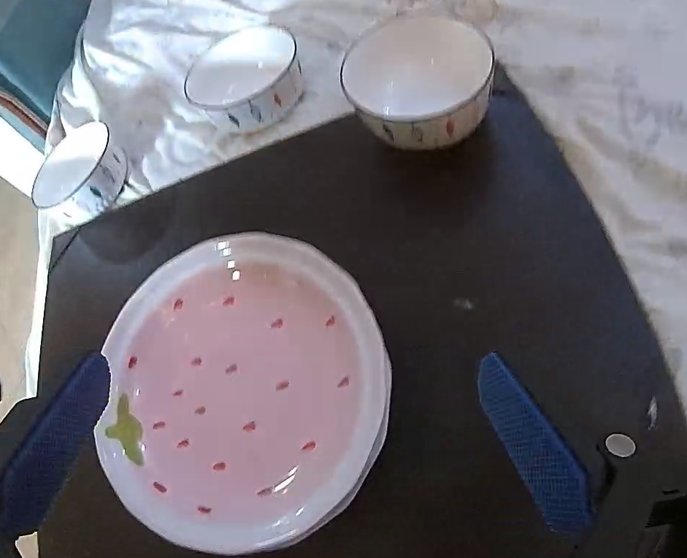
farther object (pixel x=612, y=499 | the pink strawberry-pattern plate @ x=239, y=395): the pink strawberry-pattern plate @ x=239, y=395
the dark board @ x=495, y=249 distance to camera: 28.3 cm
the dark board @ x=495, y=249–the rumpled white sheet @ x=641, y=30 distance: 25.4 cm
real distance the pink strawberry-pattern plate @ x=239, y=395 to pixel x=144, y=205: 22.9 cm
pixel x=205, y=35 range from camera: 48.8 cm
